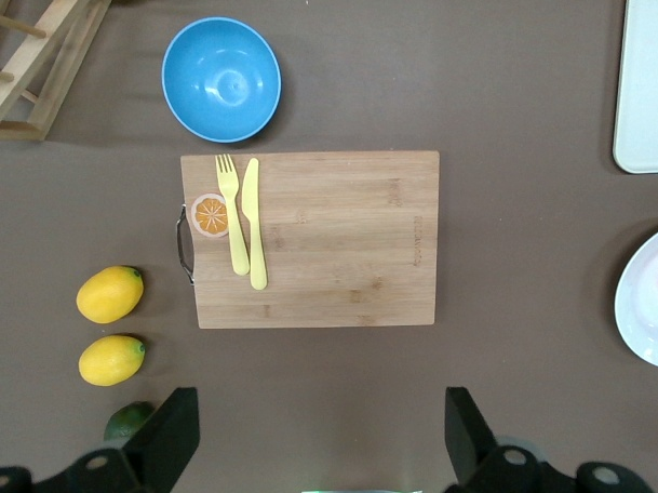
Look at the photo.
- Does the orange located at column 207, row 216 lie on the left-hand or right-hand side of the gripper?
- left
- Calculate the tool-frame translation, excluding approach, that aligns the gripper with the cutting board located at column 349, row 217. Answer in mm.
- 10 mm to the right; 55 mm up
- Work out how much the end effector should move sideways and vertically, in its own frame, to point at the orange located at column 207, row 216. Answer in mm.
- 173 mm to the left; 57 mm up
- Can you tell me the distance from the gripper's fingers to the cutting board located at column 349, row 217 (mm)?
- 392 mm
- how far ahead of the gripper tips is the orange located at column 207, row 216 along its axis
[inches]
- 15.1 in
